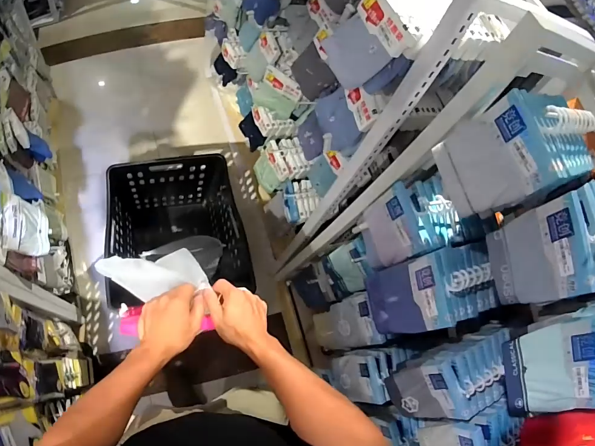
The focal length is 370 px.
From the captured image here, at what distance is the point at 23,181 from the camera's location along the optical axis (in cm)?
82.0

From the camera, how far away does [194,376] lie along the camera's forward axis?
4.598ft

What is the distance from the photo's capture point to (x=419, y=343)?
908 mm

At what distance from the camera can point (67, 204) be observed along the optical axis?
5.155ft

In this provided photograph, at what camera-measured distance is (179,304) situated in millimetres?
520

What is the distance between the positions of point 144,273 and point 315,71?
0.609m

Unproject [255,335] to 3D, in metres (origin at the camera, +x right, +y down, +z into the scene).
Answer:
(-0.060, 0.170, 0.543)

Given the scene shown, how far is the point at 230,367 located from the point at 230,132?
1167 mm

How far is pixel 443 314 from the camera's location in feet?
1.887

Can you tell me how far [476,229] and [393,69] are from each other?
13.79 inches

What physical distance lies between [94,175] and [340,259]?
53.48 inches

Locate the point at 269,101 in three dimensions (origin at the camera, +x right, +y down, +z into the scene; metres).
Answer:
(-0.077, -0.390, 1.145)

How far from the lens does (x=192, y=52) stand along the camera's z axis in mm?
1984

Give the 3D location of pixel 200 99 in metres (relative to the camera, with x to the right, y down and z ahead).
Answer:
(-0.520, -0.701, 1.955)

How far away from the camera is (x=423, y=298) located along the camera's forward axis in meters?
0.614

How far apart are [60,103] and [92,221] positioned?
33.28 inches

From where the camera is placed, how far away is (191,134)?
6.142 ft
